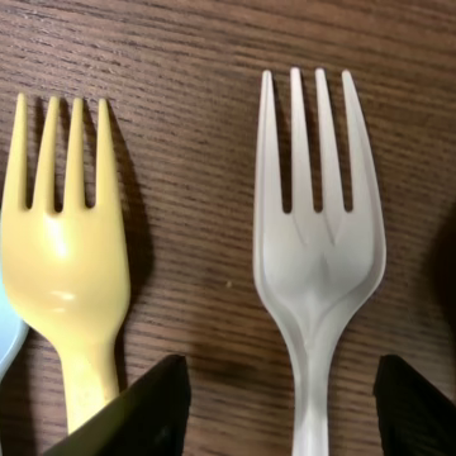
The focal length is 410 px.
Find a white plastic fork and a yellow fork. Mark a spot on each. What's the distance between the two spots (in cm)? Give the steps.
White plastic fork: at (318, 248), depth ≈ 9.1 cm
Yellow fork: at (65, 264), depth ≈ 8.6 cm
Gap across the image ≈ 5.4 cm
Depth gap = 9.1 − 8.6 = 0.5 cm
Distance = √(gap across the image² + depth gap²) = √(5.4² + 0.5²) = 5.4 cm
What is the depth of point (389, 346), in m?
0.11
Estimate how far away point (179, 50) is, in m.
0.09
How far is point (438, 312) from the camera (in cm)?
10.8
